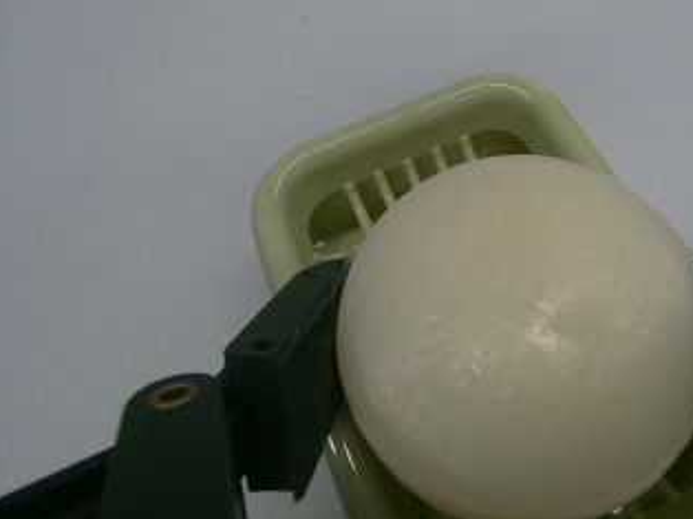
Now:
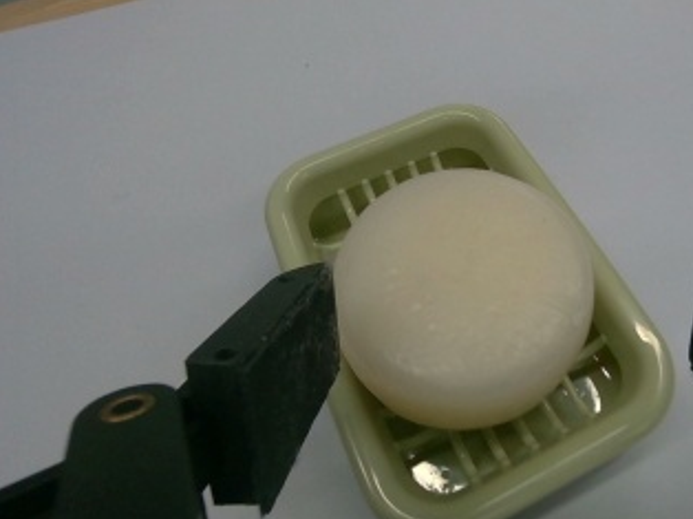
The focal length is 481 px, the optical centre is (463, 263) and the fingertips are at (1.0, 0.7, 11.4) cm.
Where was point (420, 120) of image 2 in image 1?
[447, 95]
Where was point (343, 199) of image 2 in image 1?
[351, 196]
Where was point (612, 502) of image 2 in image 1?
out of view
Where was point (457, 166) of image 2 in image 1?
[495, 153]
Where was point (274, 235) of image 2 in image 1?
[261, 238]
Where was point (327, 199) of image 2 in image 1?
[332, 196]
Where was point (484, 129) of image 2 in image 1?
[528, 105]
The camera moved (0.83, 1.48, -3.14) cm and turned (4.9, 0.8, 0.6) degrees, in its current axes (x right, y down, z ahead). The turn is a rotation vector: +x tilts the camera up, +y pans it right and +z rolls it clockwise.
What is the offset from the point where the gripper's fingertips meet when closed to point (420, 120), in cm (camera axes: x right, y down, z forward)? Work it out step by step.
In image 1: (447, 95)
Lens distortion: small
Corrected for the turn = (447, 95) rotated by (-4.9, -0.8, -0.6) degrees = (439, 140)
Disparity in y = 140 - 120 = 20 px
Pixels from centre = 140 - 263 = -123 px
Depth = (focal length * move down - pixels from centre * move ahead) / disparity = (481 * 1.48 - (-123) * (-3.14)) / 20 = (711.88 - 386.22) / 20 = 325.66 / 20 = 16.3 cm
Right of the camera = (x - centre x) * depth / focal length = (420 - 463) * 16.3 / 481 = -1.5 cm
Down from the camera = (y - centre y) * depth / focal length = (120 - 263) * 16.3 / 481 = -4.8 cm
Offset = (right, down, depth) - fingertips = (-1.5, -4.8, 16.3) - (1.0, 0.7, 11.4) = (-2.5, -5.5, 4.9) cm
Is that point where the fingertips would close? no
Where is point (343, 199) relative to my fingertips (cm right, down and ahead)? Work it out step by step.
In image 1: (351, 196)
Lens distortion: small
Corrected for the turn = (351, 196) rotated by (-4.9, -0.8, -0.6) degrees = (344, 239)
Disparity in y = 239 - 199 = 40 px
Pixels from centre = 239 - 263 = -24 px
Depth = (focal length * move down - pixels from centre * move ahead) / disparity = (481 * 1.48 - (-24) * (-3.14)) / 40 = (711.88 - 75.36) / 40 = 636.52 / 40 = 15.9 cm
Right of the camera = (x - centre x) * depth / focal length = (343 - 463) * 15.9 / 481 = -4.0 cm
Down from the camera = (y - centre y) * depth / focal length = (199 - 263) * 15.9 / 481 = -2.1 cm
Offset = (right, down, depth) - fingertips = (-4.0, -2.1, 15.9) - (1.0, 0.7, 11.4) = (-5.0, -2.8, 4.5) cm
Is that point where the fingertips would close? no
